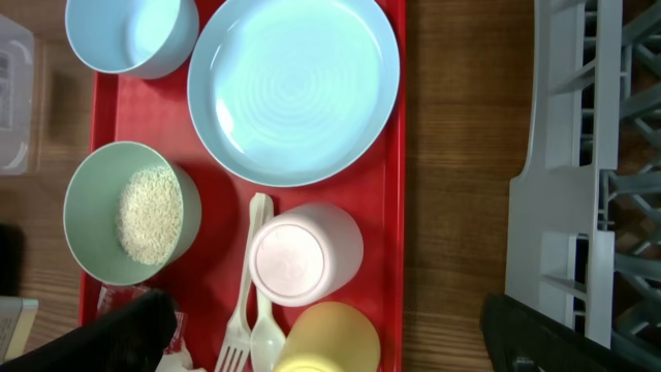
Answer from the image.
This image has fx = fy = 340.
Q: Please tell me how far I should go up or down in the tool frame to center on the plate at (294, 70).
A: 1.6 inches up
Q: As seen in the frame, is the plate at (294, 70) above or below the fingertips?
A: above
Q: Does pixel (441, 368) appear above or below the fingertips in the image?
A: below
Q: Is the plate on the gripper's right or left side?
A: left
